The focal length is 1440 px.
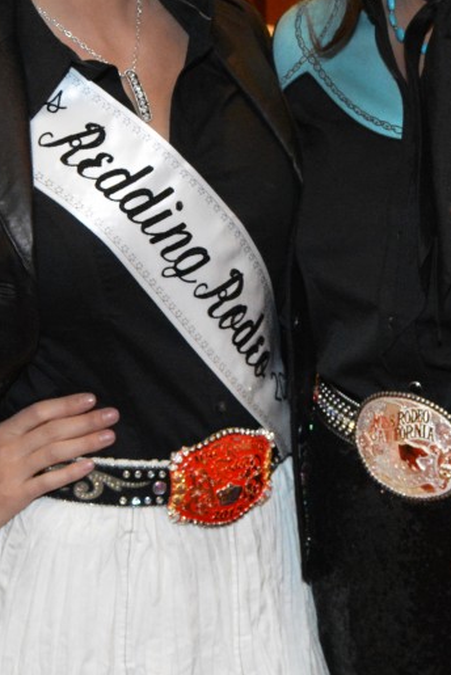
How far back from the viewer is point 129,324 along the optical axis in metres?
1.45

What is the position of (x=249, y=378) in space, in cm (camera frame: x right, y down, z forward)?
(3, 4, 152)

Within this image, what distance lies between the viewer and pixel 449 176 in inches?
53.6

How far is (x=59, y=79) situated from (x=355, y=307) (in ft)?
1.24

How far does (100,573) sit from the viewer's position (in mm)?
1412

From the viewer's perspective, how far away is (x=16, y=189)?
1.34 m

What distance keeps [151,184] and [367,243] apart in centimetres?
23

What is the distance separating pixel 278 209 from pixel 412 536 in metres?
0.36

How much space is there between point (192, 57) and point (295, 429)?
1.39 feet

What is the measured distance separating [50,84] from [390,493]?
20.8 inches

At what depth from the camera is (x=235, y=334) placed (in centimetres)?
151

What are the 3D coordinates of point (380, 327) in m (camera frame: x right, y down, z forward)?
(0.15, -0.01, 1.40)

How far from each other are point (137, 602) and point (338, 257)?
0.39 metres

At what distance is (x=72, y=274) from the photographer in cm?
141

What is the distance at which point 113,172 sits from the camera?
145cm

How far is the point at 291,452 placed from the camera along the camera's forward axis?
1.56 m

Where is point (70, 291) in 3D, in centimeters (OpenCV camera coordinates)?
(-15, -5, 141)

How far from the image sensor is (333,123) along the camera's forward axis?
151 centimetres
